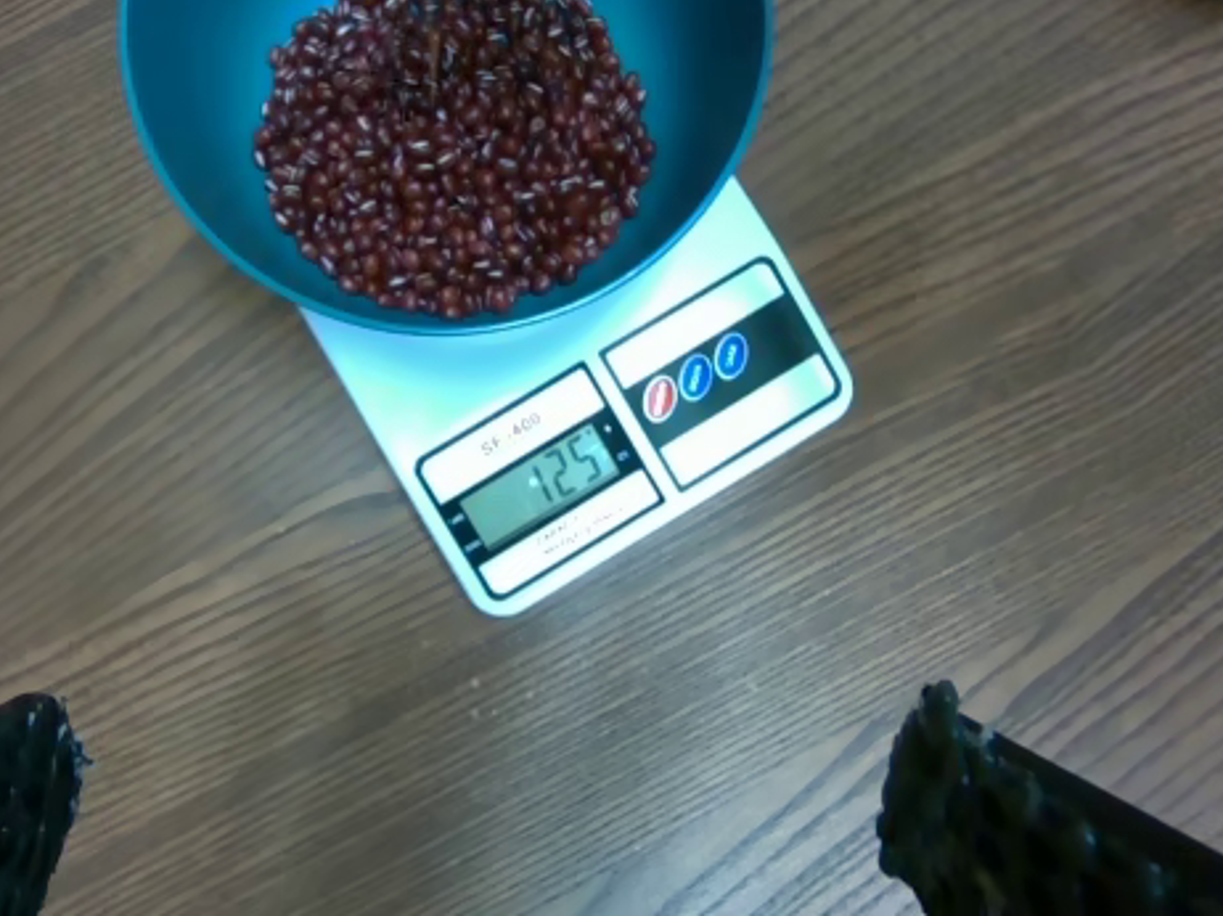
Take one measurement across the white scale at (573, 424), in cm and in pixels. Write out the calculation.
Physical size ≈ 15.1 cm
Opposite edges: (397, 472), (780, 252)
Apparent size = √((780 - 397)² + (472 - 252)²) = 442 px
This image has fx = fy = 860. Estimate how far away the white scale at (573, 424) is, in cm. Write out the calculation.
Distance from the camera = focal length × physical size / apparent size = 860 × 15.1 / 442 = 29.4 cm
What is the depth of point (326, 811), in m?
0.30
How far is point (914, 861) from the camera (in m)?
0.09
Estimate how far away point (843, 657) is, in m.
0.30
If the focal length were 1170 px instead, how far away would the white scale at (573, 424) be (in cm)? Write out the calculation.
Distance from the camera = focal length × physical size / apparent size = 1170 × 15.1 / 442 = 40.0 cm
